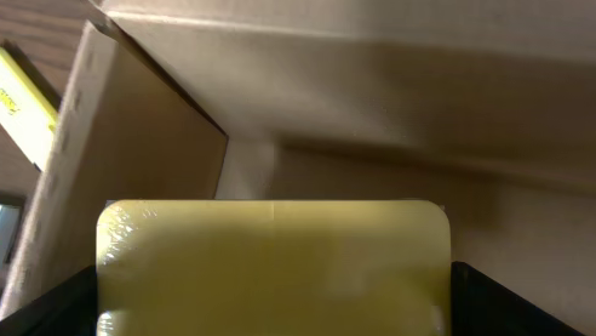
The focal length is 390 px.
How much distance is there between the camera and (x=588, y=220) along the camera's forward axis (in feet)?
0.52

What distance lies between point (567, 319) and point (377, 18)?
0.458 feet

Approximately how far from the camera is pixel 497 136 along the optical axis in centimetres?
12.0

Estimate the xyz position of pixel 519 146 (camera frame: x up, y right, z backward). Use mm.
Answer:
(7, 68, -125)

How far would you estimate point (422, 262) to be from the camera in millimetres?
89

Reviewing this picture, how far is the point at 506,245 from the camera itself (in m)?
0.16

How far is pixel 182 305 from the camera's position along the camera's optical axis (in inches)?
3.30

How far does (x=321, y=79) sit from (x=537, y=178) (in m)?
0.10

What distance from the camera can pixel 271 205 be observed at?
8.8 cm

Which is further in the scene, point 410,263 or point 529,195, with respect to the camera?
point 529,195

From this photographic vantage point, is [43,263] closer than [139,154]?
Yes

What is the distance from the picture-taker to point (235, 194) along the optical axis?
0.18 meters

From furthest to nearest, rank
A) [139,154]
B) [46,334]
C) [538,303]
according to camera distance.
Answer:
1. [538,303]
2. [139,154]
3. [46,334]

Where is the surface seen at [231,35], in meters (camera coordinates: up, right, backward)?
(0.031, -0.015, -0.089)

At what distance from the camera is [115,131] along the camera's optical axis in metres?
0.10

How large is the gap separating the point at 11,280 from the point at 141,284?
0.087 feet

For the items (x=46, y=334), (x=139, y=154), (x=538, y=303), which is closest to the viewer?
(x=46, y=334)

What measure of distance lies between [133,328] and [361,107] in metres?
0.08

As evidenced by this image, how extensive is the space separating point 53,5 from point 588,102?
256mm

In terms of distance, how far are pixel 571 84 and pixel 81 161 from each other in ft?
0.36

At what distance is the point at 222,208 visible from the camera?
0.286ft

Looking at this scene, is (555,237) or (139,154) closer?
(139,154)

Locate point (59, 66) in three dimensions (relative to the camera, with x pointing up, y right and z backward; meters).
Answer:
(0.057, -0.133, -0.207)
